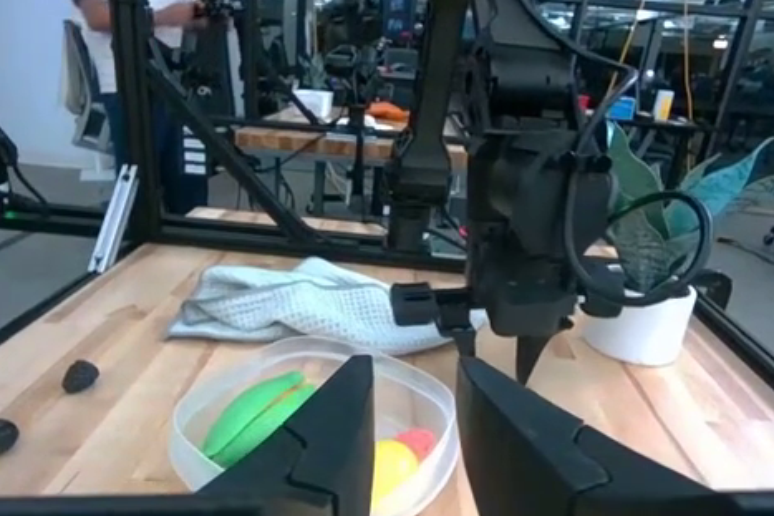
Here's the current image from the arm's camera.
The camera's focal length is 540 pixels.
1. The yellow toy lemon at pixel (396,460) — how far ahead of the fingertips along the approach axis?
That'd be 17.2 centimetres.
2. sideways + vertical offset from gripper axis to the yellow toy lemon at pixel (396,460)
Move 0.2 centimetres right and 15.5 centimetres down.
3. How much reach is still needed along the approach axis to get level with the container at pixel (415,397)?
The container at pixel (415,397) is 26.5 centimetres ahead.
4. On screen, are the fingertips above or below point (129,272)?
The fingertips appear below point (129,272) in the photo.
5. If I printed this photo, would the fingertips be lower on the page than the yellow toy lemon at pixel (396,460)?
No.
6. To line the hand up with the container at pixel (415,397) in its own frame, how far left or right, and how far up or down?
Shift 2.0 centimetres right and 16.9 centimetres down.
